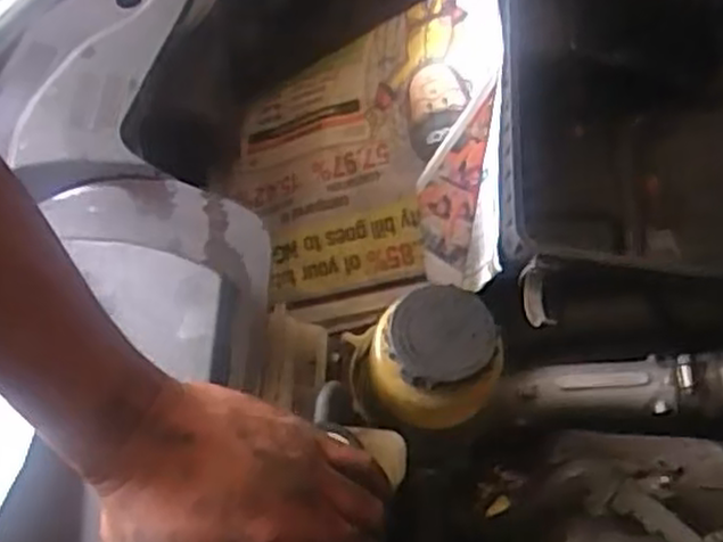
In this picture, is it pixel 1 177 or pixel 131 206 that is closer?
pixel 1 177

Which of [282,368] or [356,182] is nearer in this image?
[282,368]

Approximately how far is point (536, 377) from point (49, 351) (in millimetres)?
428

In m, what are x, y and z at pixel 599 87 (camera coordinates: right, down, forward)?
(0.216, -0.167, 0.768)

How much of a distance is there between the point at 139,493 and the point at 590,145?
553 mm

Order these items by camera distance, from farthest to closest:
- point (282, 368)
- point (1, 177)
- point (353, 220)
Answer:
1. point (353, 220)
2. point (282, 368)
3. point (1, 177)

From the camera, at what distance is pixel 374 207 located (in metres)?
0.744

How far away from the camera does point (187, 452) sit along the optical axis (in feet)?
1.310

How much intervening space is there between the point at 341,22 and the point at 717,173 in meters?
0.381

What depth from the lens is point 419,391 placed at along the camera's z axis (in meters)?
0.500

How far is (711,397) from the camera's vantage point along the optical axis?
2.160ft

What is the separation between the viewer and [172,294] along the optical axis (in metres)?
0.505

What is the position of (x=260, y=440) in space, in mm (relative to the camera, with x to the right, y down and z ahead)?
(-51, 84, 415)

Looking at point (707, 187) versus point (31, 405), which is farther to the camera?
point (707, 187)

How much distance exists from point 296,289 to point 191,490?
1.290 ft

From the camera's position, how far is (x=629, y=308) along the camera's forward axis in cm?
73.9

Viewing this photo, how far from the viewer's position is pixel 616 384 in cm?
67.1

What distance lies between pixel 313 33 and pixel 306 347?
0.402 meters

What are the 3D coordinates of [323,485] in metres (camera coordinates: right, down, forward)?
(-0.019, 0.106, 0.412)

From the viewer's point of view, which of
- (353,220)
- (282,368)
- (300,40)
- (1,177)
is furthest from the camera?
(300,40)

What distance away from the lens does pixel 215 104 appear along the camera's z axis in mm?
711

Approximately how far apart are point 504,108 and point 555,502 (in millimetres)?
301

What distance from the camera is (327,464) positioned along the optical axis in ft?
1.384
